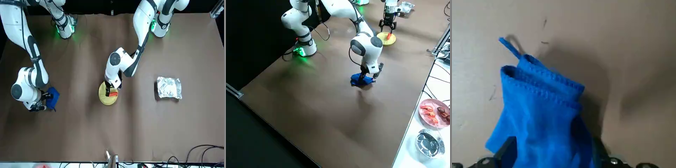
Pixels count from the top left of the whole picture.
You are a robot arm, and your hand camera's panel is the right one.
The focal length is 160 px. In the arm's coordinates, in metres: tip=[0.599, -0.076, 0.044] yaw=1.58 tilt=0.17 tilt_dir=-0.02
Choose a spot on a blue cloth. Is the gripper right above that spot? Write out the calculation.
Blue cloth: pixel (538, 121)
Where the gripper would land: (555, 141)
Gap right in the picture: about -0.013 m
Gap up in the picture: about 0.026 m
Picture right, in the arm's axes = (cos(yaw), sin(yaw)) = (cos(1.58), sin(1.58)) = (-0.009, 1.000)
Picture up, in the arm's axes = (-sin(yaw), cos(yaw)) = (-1.000, -0.009)
Move = gap right * picture right + gap up * picture up = -0.013 * (-0.009, 1.000) + 0.026 * (-1.000, -0.009) = (-0.026, -0.013) m
Target = tip + move = (0.599, -0.076) + (-0.026, -0.013) = (0.573, -0.089) m
Length of the move = sqrt((-0.026)^2 + (-0.013)^2) = 0.029 m
Lined up (within 0.02 m)? 0.029 >= 0.02, so no
